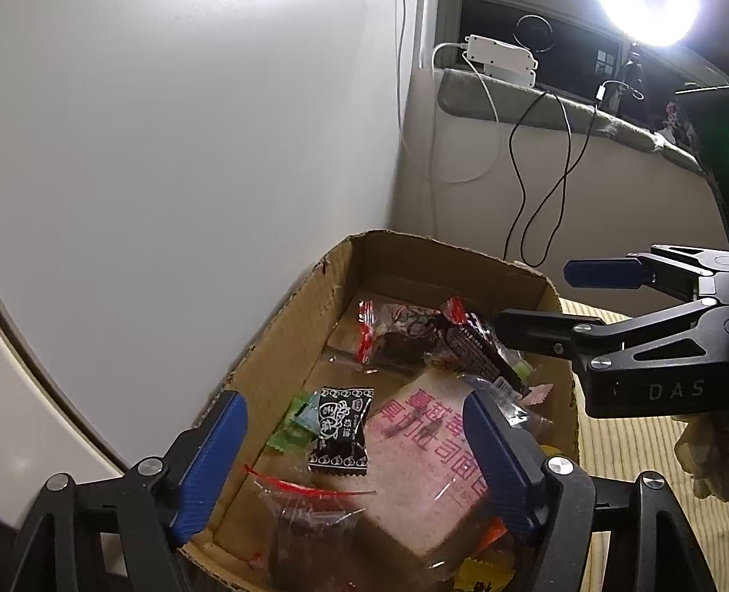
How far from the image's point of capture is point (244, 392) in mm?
168

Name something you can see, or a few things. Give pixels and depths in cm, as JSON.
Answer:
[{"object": "black patterned candy packet", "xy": [342, 432], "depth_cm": 15.9}, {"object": "pink-wrapped bread loaf", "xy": [420, 460], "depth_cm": 15.8}]

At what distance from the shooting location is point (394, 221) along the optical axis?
669 mm

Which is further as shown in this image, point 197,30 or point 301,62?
point 301,62

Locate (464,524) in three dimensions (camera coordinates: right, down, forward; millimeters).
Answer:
(47, 105, 134)

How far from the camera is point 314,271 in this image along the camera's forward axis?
0.23m

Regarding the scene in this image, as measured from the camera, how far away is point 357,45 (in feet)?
0.80

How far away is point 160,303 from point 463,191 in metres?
0.59

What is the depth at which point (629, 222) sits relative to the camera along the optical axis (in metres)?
0.53

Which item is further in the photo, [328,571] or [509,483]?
[328,571]

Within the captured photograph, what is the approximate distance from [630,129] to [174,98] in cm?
67.4

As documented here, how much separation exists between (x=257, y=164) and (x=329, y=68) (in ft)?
0.35

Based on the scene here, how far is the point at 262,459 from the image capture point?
18.3 centimetres

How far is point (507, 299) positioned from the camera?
0.899ft

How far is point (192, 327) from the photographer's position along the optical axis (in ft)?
0.44

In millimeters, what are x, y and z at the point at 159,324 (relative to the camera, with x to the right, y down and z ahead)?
(-74, 10, 112)

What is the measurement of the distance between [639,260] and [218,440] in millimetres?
214

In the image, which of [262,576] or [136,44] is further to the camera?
[262,576]
